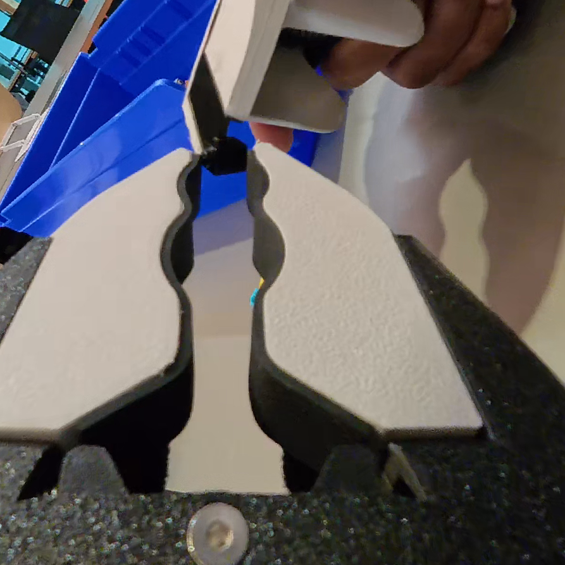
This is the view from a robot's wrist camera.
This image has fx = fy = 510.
Need depth of point <462, 22> from the camera.
[1] 0.571 metres
[2] 1.010 metres
[3] 0.323 metres
[4] 0.183 metres
Answer: [4]
Point <83, 329> is how far from point <120, 235>?
[1] 0.049 metres
[2] 0.022 metres
Answer: [2]
Nearer to camera: point <31, 18>, or point <241, 300>?
[1] point <31, 18>
[2] point <241, 300>
Answer: [2]
Which would the camera see as farther away: point <201, 400> or point <120, 235>?
[1] point <201, 400>
[2] point <120, 235>
Answer: [1]
Calculate the distance from point <201, 400> to point <241, 300>.
[1] 0.092 metres
[2] 0.055 metres
[3] 0.152 metres
[4] 0.252 metres
Answer: [2]
distance from camera to point <83, 329>?
[1] 0.129 metres
[2] 0.076 metres
Answer: [2]
how far apart point <462, 22> and point <62, 273>
[1] 0.172 metres
[2] 0.081 metres
[3] 0.364 metres
[4] 0.773 metres
Answer: [1]
